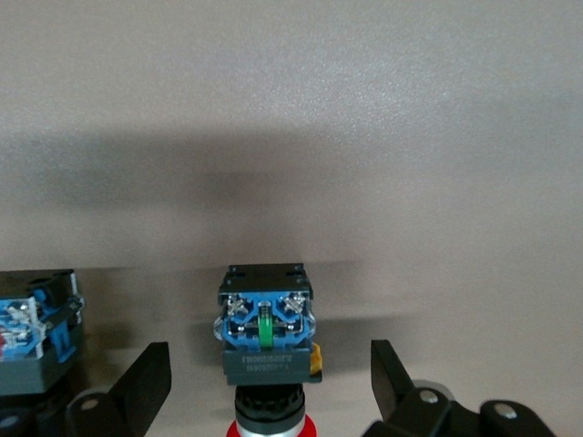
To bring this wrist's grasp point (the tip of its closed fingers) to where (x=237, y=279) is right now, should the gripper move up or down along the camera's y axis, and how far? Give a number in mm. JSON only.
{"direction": "up", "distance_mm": 37}

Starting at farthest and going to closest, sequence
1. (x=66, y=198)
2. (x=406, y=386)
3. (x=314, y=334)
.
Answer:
1. (x=314, y=334)
2. (x=66, y=198)
3. (x=406, y=386)

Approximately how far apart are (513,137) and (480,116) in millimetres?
17

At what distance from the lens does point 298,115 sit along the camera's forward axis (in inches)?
5.36

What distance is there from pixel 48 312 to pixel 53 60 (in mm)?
94

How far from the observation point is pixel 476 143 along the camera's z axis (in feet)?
0.47

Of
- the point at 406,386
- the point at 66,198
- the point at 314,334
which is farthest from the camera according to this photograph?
the point at 314,334

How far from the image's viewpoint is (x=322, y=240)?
149mm

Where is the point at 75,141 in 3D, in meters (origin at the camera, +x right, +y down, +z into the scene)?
(-0.084, -0.030, 0.135)

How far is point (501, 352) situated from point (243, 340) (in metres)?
0.12

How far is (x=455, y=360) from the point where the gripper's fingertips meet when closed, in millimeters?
88

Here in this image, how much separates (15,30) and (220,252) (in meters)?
0.11

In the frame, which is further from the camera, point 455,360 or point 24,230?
point 455,360

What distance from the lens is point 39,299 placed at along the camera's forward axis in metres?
0.13

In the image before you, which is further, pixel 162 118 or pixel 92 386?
pixel 92 386

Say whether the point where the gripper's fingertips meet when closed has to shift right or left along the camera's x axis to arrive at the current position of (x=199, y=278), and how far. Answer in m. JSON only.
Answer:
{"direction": "left", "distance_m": 0.029}

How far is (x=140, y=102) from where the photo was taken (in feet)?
0.43

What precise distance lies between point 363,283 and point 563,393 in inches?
4.70

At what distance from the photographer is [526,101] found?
0.454ft

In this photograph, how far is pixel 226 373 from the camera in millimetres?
130

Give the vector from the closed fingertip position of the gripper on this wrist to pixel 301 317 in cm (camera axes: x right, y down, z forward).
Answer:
(1.4, -2.4, -3.6)

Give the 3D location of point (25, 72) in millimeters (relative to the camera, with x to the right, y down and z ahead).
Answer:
(-98, -54, 128)

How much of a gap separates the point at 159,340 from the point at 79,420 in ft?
0.20

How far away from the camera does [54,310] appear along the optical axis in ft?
0.44

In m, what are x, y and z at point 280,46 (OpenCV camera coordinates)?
(-0.005, -0.064, 0.130)

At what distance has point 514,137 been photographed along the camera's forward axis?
0.465 ft
